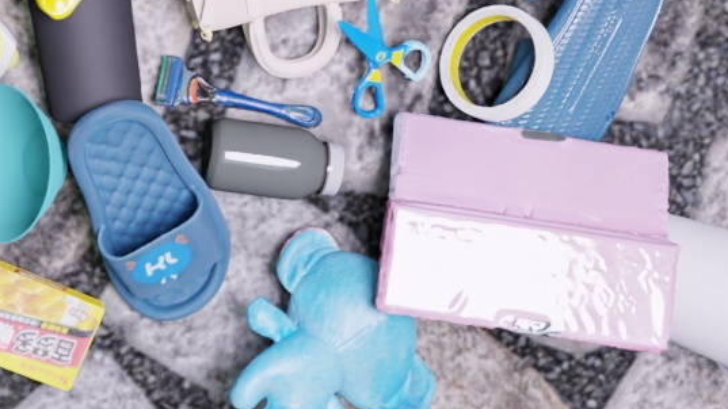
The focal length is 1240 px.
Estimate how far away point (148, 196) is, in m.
0.94
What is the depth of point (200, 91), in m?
1.00
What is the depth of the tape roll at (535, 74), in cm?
101.6
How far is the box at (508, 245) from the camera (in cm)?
98.1
